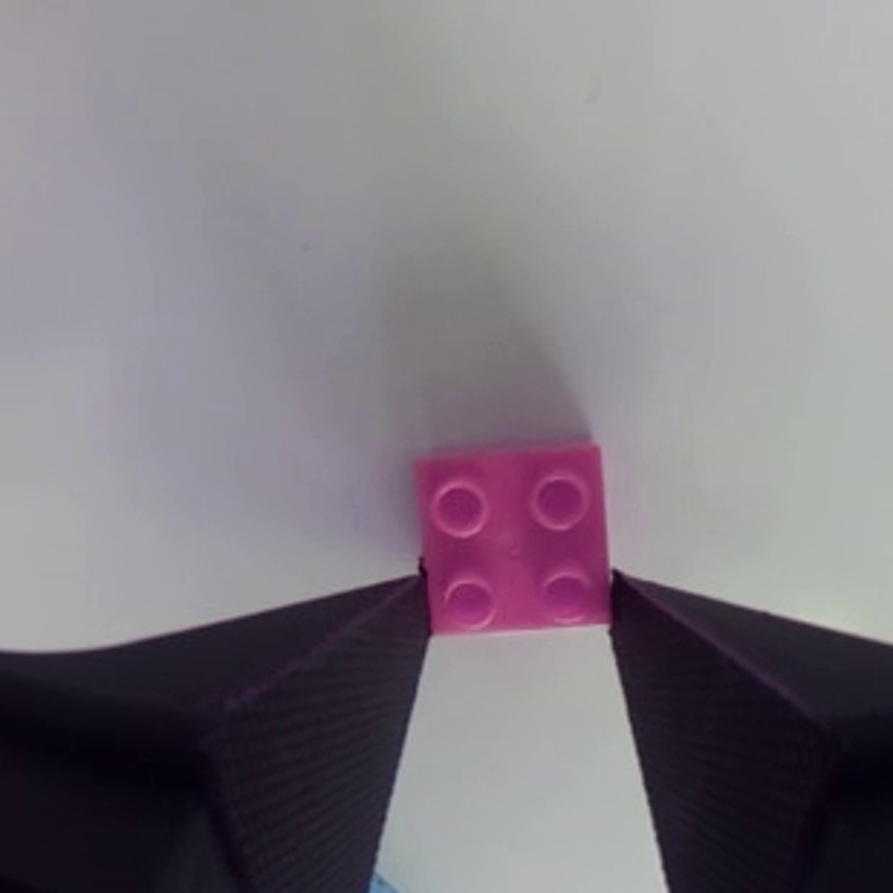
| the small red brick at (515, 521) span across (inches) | 1.3 |
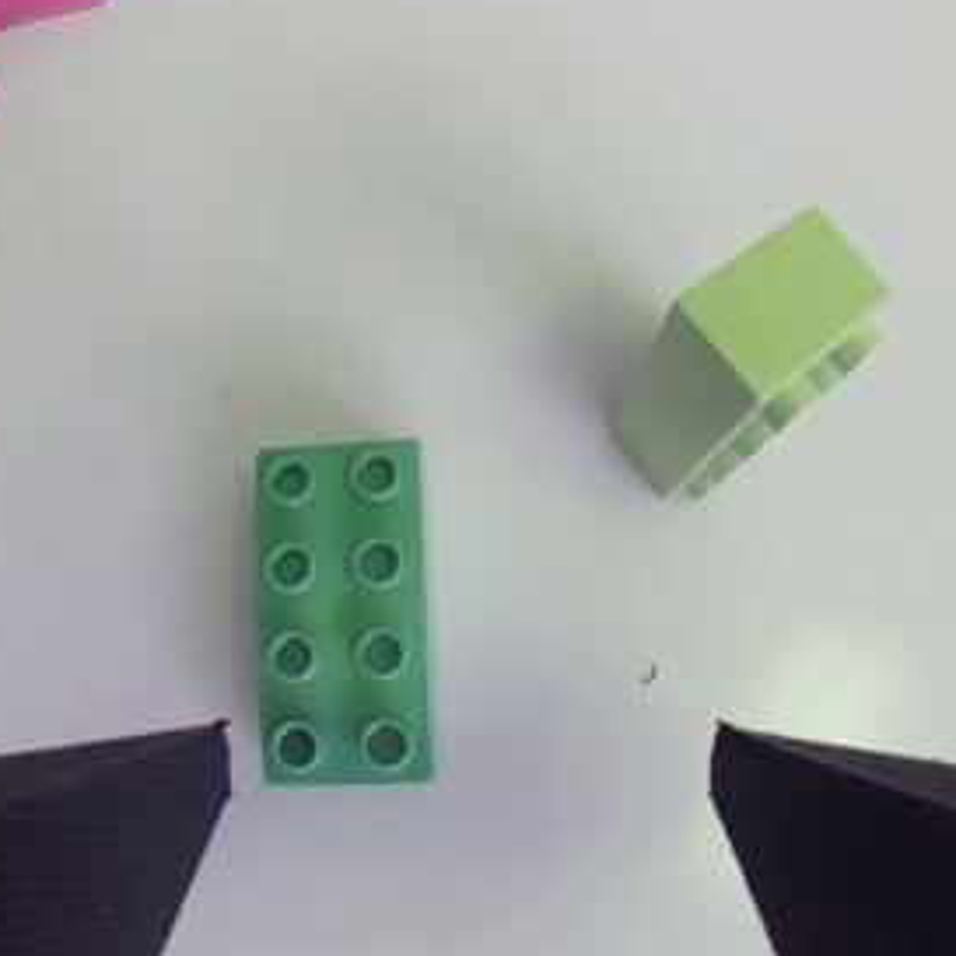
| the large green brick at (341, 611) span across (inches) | 1.2 |
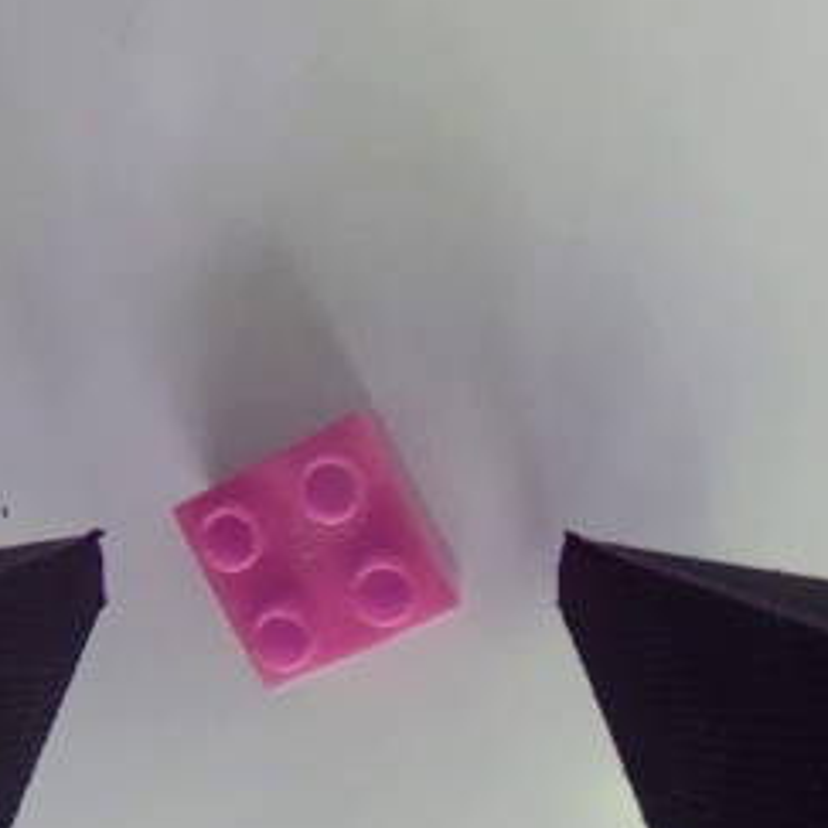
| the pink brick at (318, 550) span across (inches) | 1.3 |
